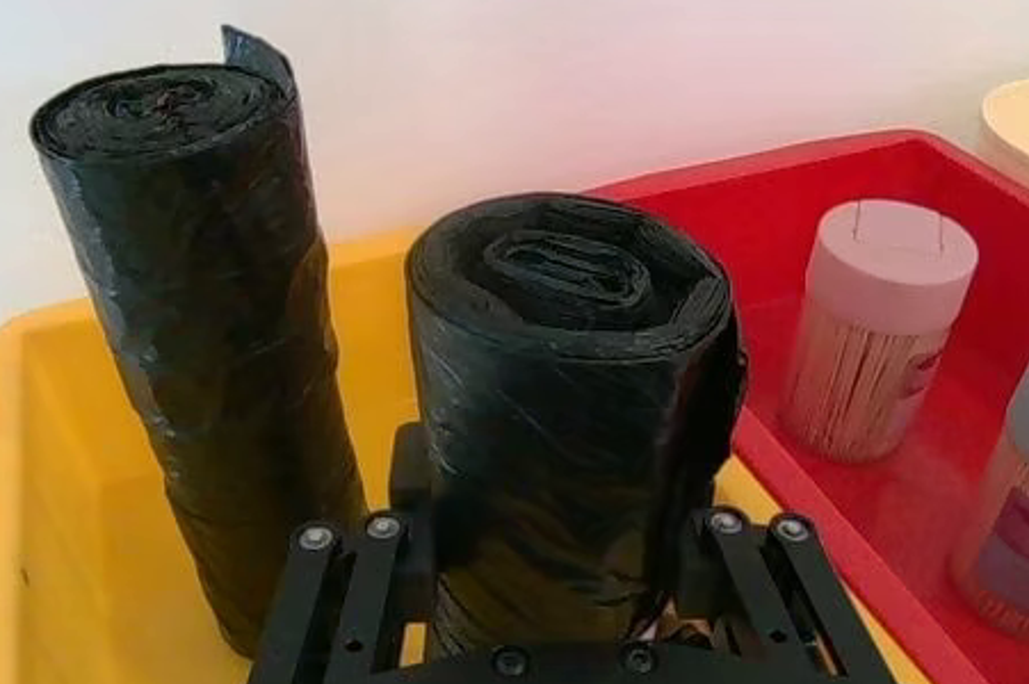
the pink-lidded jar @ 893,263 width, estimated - 5 centimeters
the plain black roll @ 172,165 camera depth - 17 centimeters
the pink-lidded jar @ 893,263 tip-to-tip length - 10 centimeters
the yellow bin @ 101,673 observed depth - 28 centimeters
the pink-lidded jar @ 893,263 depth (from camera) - 30 centimeters
